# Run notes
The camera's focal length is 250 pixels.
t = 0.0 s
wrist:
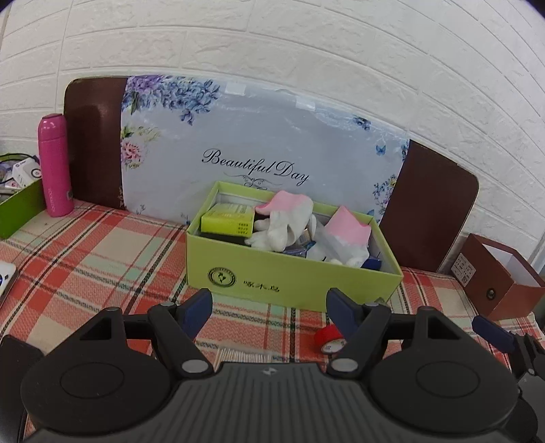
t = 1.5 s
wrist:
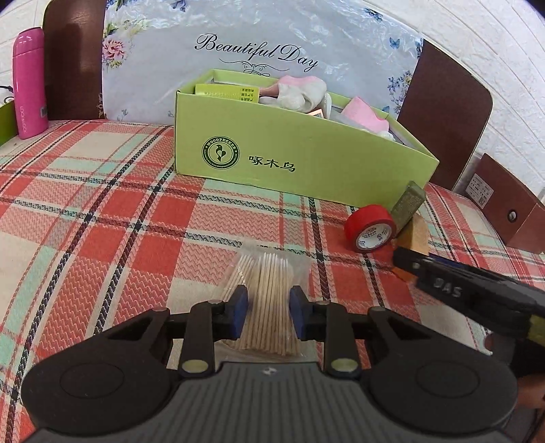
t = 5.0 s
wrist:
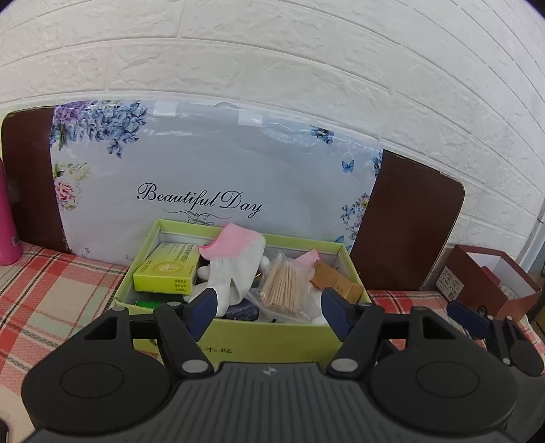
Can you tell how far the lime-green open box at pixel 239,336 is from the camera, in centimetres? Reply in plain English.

From where the picture was taken, the lime-green open box at pixel 239,336 is about 22.7cm away.

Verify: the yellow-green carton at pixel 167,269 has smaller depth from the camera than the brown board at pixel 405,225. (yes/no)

Yes

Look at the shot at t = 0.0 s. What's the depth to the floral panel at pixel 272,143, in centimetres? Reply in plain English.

The floral panel at pixel 272,143 has a depth from the camera of 36.8cm.

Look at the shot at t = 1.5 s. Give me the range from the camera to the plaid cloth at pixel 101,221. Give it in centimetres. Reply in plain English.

From the lens, the plaid cloth at pixel 101,221 is about 17.9cm away.

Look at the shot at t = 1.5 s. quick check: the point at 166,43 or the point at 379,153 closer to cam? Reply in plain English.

Between the point at 166,43 and the point at 379,153, the one that comes first in depth is the point at 379,153.

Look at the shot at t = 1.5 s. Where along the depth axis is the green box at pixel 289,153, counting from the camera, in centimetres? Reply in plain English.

The distance between the lens and the green box at pixel 289,153 is 22.7cm.

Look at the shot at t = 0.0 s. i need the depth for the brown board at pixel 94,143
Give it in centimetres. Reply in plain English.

Looking through the camera, the brown board at pixel 94,143 is about 36.9cm away.

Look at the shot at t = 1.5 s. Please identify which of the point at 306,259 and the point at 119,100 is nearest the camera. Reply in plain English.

Of the two, the point at 306,259 and the point at 119,100, the one nearest the camera is the point at 306,259.

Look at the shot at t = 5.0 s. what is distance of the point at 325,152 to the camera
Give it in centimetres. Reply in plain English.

The point at 325,152 lies at roughly 30.7cm from the camera.

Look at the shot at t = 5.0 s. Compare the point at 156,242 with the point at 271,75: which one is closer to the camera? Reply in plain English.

Comparing how far the point at 156,242 and the point at 271,75 are from the camera, the nearer is the point at 271,75.

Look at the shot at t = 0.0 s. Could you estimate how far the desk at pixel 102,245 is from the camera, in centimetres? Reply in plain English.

The desk at pixel 102,245 appears at a camera distance of 33.6cm.

